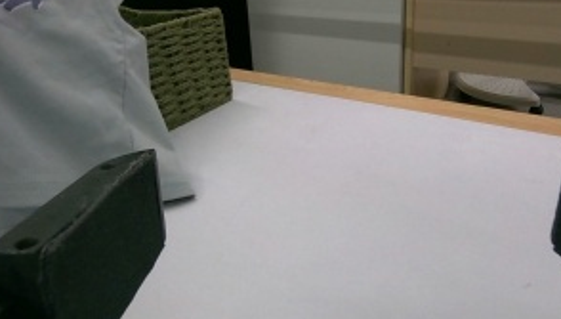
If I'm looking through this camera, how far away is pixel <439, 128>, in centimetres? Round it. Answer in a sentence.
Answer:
The z-distance from the camera to pixel <439, 128> is 43 cm.
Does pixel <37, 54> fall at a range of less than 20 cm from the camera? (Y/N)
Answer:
N.
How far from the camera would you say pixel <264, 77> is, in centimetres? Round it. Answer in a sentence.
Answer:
From the lens, pixel <264, 77> is about 70 cm away.
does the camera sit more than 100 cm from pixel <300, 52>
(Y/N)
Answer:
Y.
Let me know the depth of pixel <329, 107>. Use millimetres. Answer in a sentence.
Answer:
From the viewpoint of this photo, pixel <329, 107> is 507 mm away.
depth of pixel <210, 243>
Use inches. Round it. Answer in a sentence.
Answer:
Pixel <210, 243> sits 12 in from the camera.
